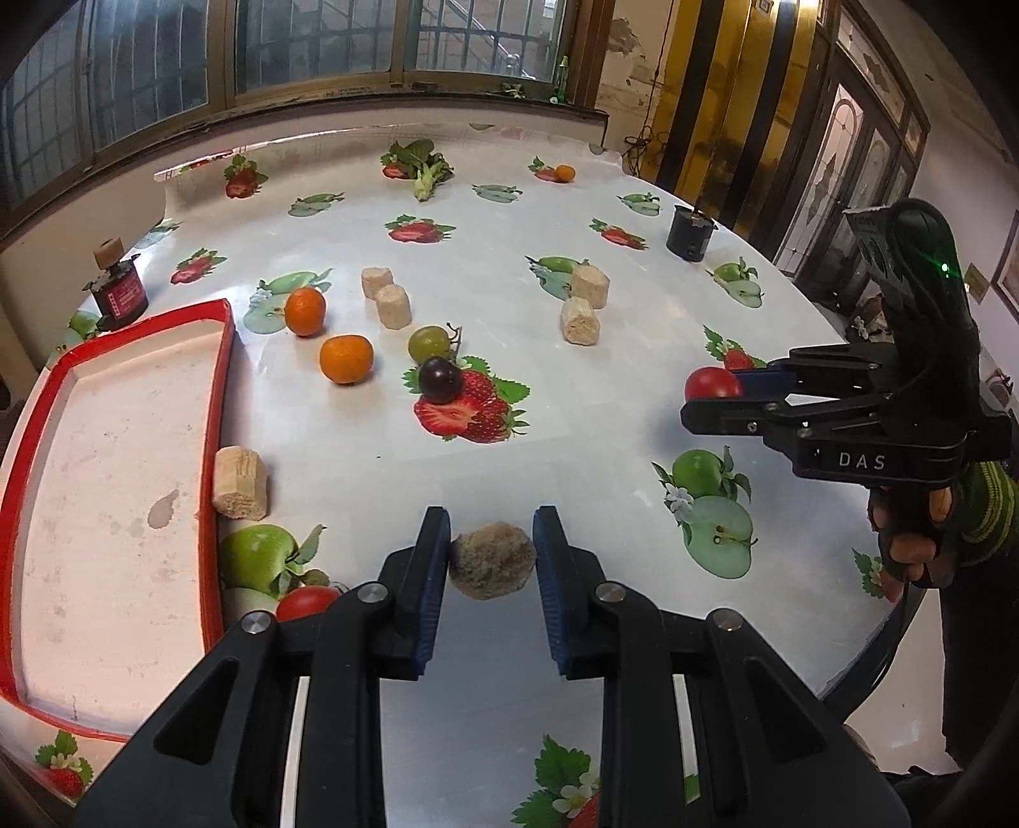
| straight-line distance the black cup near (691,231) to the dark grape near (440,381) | 42.2 cm |
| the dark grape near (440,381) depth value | 23.1 cm |
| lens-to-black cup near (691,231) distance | 42.8 cm |
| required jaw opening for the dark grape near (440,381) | 2.6 cm |
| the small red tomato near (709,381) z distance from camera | 18.2 cm |
